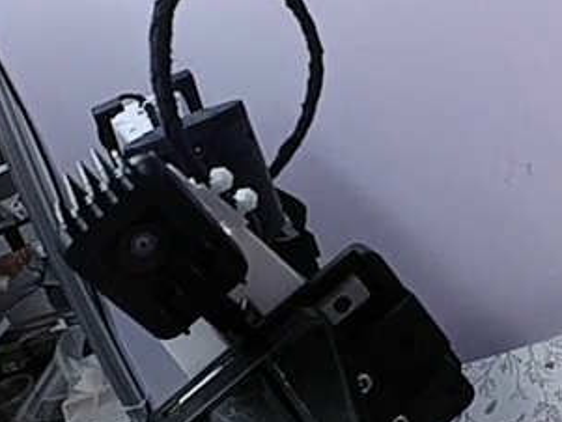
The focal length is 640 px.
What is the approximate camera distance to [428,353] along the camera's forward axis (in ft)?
0.689

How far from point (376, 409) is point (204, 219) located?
0.082 meters

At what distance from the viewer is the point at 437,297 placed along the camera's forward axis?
2.620ft

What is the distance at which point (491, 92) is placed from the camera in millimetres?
708

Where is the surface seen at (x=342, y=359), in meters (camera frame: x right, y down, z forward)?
(0.017, 0.041, 0.173)

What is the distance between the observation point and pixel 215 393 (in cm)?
19.0

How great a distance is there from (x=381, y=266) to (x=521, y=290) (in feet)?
2.158

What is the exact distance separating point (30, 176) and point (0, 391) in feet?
1.282

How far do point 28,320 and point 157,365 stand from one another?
676 millimetres

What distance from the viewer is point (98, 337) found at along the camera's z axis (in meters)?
0.822

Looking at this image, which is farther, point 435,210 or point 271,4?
point 435,210

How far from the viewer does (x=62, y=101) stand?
2.438 feet

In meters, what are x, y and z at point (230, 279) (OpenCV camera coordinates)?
(-0.015, 0.020, 0.183)

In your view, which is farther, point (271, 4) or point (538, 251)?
point (538, 251)

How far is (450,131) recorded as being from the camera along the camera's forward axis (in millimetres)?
728

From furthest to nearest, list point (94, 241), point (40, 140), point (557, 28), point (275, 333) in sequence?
point (40, 140) → point (557, 28) → point (275, 333) → point (94, 241)

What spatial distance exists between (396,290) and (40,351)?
3.893ft

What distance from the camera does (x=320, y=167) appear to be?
753 mm

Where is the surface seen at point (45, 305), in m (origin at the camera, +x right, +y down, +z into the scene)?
(-0.564, 0.218, 1.442)

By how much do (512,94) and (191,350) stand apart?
1.996ft

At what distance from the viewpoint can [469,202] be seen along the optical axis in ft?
2.478

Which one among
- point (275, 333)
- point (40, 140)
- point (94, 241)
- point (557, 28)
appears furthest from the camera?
point (40, 140)

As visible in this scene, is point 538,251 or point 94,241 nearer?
point 94,241
